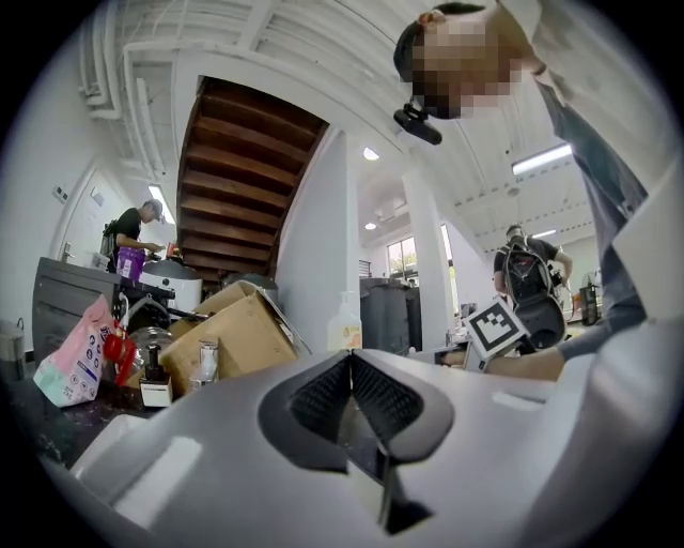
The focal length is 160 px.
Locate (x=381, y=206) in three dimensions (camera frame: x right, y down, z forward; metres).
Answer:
(1.439, -2.626, 6.025)

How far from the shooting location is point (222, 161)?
1139 millimetres

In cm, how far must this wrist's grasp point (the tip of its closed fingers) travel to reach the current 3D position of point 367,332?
103.4

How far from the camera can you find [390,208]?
5.855m

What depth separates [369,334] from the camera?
41.74 inches

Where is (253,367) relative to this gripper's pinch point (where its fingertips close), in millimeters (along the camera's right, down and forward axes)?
(-247, 198, 245)

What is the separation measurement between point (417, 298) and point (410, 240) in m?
5.211

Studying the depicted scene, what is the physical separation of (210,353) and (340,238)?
0.887 meters

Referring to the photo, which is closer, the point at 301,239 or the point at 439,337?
the point at 439,337

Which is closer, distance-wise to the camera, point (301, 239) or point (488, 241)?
point (301, 239)

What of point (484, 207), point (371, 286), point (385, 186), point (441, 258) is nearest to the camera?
point (371, 286)

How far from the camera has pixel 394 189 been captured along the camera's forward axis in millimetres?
5034

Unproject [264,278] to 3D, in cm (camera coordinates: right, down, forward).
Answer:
(-76.4, 6.2, 144.1)

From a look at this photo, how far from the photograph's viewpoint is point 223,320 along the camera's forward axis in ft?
1.090

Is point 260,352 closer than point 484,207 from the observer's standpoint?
Yes

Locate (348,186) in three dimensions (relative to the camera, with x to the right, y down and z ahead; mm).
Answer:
(31, -608, 1063)

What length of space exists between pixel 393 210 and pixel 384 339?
5733 mm

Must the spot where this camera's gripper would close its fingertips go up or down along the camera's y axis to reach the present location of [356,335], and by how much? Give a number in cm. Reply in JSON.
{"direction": "down", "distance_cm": 14.0}

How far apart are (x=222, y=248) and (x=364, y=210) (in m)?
5.658

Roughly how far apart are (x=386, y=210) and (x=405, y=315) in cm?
563.4

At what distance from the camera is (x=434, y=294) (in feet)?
4.207

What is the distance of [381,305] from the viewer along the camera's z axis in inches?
44.36

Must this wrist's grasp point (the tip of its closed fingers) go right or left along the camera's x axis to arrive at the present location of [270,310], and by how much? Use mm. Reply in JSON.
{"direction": "left", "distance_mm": 209}

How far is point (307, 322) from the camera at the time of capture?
1236mm

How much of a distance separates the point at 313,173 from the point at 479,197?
2.794 metres

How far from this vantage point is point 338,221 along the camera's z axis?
1.068 meters

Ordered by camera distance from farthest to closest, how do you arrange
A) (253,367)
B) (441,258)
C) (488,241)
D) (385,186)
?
(385,186) → (488,241) → (441,258) → (253,367)
